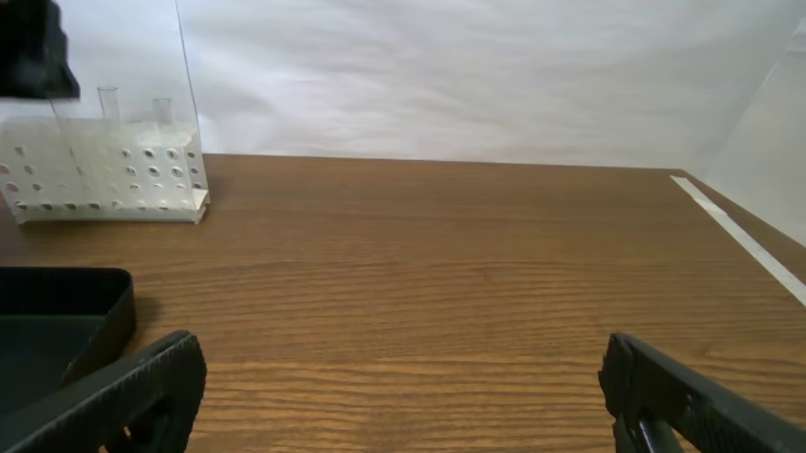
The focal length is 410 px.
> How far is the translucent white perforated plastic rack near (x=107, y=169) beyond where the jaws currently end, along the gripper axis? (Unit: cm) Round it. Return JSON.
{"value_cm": 28}
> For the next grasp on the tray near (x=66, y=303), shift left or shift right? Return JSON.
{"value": "left"}
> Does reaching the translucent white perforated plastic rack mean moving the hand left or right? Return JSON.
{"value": "left"}
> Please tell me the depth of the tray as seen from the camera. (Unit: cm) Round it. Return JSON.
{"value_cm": 31}
